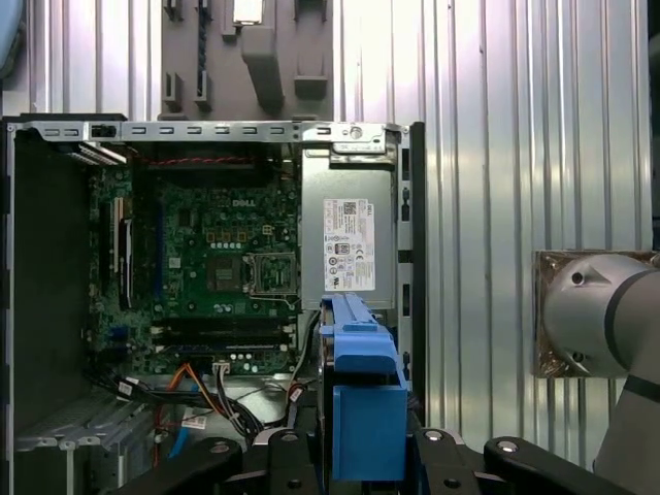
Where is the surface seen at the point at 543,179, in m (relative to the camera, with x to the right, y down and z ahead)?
(0.277, -0.092, 0.520)

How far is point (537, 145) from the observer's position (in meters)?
0.520

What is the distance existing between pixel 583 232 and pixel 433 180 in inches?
8.10

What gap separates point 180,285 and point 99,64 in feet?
0.956

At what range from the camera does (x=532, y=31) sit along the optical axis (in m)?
0.522

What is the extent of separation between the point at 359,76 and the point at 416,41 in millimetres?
86

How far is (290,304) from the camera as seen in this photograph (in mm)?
484

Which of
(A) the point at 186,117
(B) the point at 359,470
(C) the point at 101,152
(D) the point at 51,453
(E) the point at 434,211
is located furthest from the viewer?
(E) the point at 434,211

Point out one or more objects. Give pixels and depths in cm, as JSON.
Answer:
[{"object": "green board", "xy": [218, 268], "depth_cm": 48.0}]

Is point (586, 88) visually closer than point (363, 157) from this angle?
No

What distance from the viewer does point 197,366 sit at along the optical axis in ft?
1.513

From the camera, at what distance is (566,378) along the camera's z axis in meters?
0.518

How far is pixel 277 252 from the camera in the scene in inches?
19.02

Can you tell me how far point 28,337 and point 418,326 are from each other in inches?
13.14

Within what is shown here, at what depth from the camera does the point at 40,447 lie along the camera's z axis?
33.9 cm

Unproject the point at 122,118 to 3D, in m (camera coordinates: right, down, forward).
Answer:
(-0.183, -0.120, 0.362)

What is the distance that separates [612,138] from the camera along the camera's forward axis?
525mm

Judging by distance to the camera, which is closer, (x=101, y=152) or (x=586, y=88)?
(x=101, y=152)
